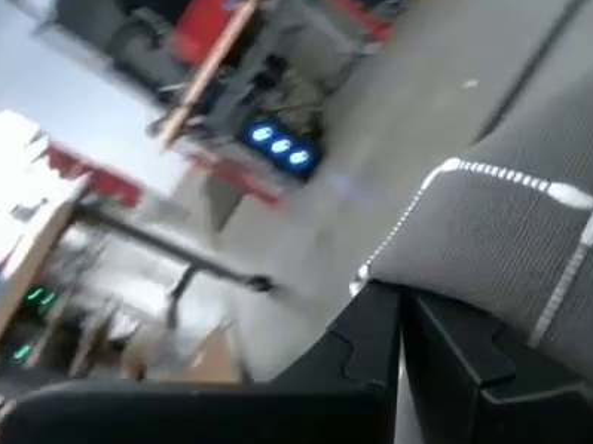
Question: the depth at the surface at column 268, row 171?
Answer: 2.77 metres

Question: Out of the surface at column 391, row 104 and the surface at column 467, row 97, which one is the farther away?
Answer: the surface at column 391, row 104

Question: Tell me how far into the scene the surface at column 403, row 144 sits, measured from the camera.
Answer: 2.13 metres

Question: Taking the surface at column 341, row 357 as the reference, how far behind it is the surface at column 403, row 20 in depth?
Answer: 2.85 metres

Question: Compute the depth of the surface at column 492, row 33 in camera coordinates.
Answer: 1.96 metres

